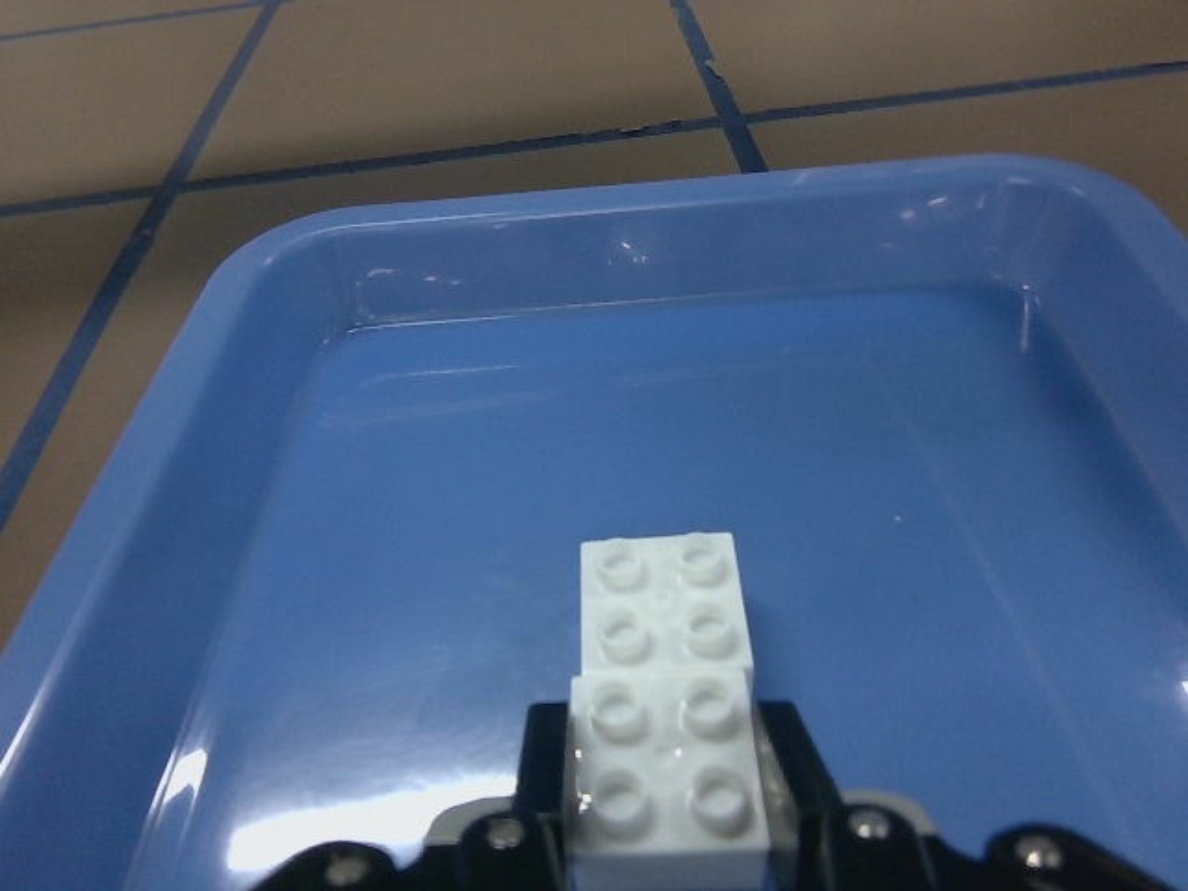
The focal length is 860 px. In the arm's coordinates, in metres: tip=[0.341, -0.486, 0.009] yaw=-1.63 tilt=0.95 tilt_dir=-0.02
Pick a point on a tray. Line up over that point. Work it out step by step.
Tray: pixel (904, 375)
Going straight down, the gripper lands at: (661, 756)
Offset right in the image ≈ 0.075 m
Offset up in the image ≈ 0.110 m
Image right, in the arm's axes = (cos(yaw), sin(yaw)) = (cos(-1.63), sin(-1.63)) = (-0.059, -0.998)
Image up, in the arm's axes = (-sin(yaw), cos(yaw)) = (0.998, -0.059)
Move = offset right × image right + offset up × image up = 0.075 × (-0.059, -0.998) + 0.110 × (0.998, -0.059) = (0.105, -0.081) m
Goal = tip + move = (0.341, -0.486) + (0.105, -0.081) = (0.446, -0.567) m
Distance to move = √(0.105² + (-0.081)²) = 0.133 m
Lined up before moving (within 0.02 m)? 0.133 ≥ 0.02, so no
